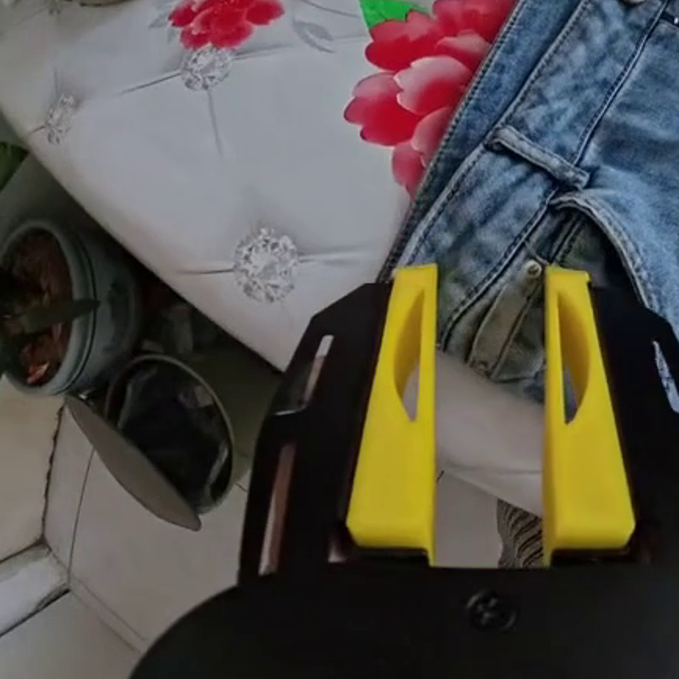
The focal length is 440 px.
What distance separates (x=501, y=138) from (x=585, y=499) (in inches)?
5.84

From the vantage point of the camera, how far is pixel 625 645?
0.130 ft

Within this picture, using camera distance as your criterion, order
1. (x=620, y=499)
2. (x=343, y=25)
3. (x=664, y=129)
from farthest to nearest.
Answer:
(x=343, y=25), (x=664, y=129), (x=620, y=499)

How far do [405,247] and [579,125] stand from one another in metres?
0.093

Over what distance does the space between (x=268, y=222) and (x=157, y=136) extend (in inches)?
3.51

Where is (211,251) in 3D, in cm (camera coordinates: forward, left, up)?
(21.4, 6.3, 4.0)

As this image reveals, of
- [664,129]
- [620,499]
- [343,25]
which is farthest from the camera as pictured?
[343,25]

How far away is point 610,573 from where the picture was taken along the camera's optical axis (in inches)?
1.84

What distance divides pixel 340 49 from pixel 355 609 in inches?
8.91

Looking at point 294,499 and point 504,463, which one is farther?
point 504,463

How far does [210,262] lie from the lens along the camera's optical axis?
21.5cm

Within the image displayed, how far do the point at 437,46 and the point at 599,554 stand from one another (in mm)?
218

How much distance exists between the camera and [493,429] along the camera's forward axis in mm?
182

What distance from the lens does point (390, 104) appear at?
187 millimetres

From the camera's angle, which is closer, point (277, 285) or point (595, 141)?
point (595, 141)

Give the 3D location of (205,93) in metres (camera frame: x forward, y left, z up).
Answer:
(0.213, 0.079, 0.123)

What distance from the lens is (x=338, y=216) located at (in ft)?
0.631

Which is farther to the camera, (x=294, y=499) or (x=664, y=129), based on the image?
(x=664, y=129)

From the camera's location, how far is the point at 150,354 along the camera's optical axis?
755 millimetres

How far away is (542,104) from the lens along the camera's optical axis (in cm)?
15.5

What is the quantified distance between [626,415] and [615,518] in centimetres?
2.2

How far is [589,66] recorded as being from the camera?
150 millimetres

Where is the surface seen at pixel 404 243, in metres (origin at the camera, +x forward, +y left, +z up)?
(0.180, -0.026, 0.040)
